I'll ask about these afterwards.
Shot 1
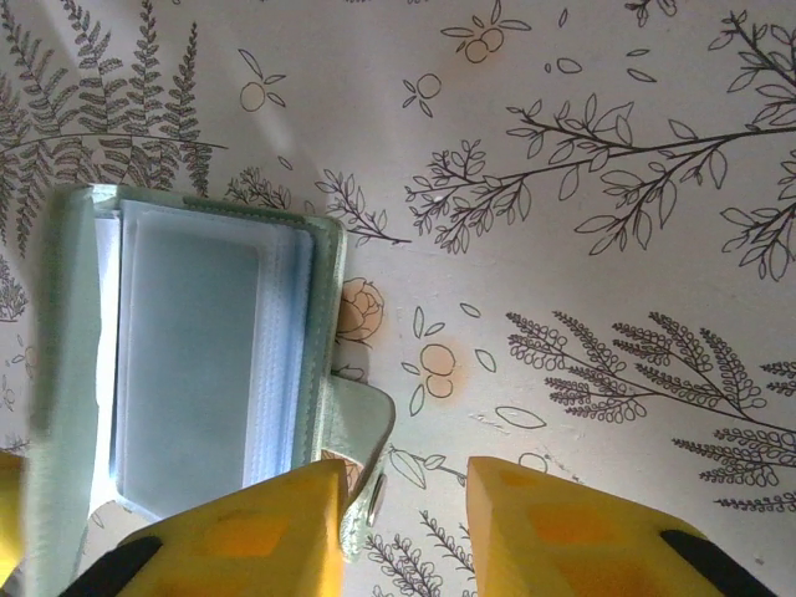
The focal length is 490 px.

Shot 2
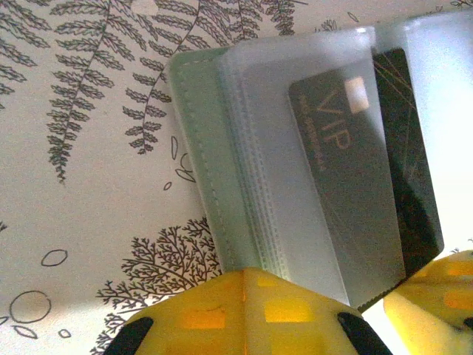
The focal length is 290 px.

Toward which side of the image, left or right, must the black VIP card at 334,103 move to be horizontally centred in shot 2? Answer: left
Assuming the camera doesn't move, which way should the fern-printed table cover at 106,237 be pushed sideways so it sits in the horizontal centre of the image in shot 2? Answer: right
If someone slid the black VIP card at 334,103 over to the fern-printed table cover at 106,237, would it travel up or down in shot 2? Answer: down
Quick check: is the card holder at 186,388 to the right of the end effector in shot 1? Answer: no
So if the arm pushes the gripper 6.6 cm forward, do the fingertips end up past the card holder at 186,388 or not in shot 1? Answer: yes
